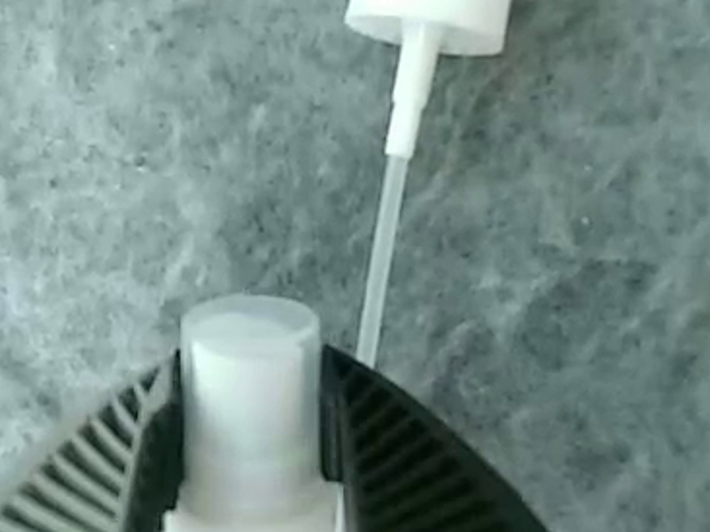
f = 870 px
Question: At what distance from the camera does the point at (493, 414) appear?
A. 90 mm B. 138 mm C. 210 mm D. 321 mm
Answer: B. 138 mm

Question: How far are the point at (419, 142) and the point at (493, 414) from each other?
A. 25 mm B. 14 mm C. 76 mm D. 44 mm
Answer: D. 44 mm

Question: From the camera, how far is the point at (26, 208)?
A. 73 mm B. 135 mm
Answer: B. 135 mm

